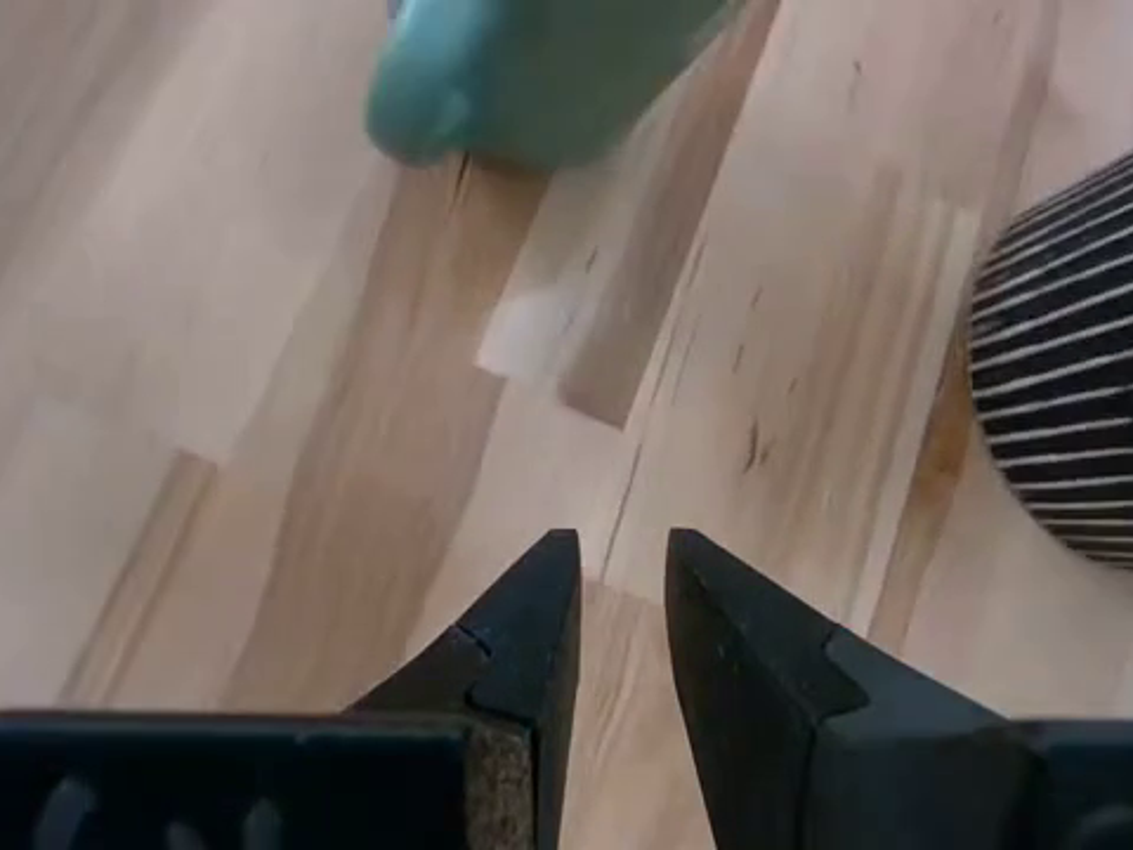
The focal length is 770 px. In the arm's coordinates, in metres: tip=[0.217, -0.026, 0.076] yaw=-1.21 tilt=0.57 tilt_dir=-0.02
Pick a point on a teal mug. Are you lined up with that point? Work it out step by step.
Teal mug: pixel (518, 81)
Going straight down, the gripper lands at: (522, 568)
Offset right in the image ≈ -0.012 m
Offset up in the image ≈ 0.096 m
Image right, in the arm's axes = (cos(yaw), sin(yaw)) = (cos(-1.21), sin(-1.21)) = (0.353, -0.936)
Image up, in the arm's axes = (-sin(yaw), cos(yaw)) = (0.936, 0.353)
Move = offset right × image right + offset up × image up = -0.012 × (0.353, -0.936) + 0.096 × (0.936, 0.353) = (0.086, 0.045) m
Target = tip + move = (0.217, -0.026) + (0.086, 0.045) = (0.303, 0.019) m
Distance to move = √(0.086² + 0.045²) = 0.097 m
Lined up (within 0.02 m)? 0.097 ≥ 0.02, so no
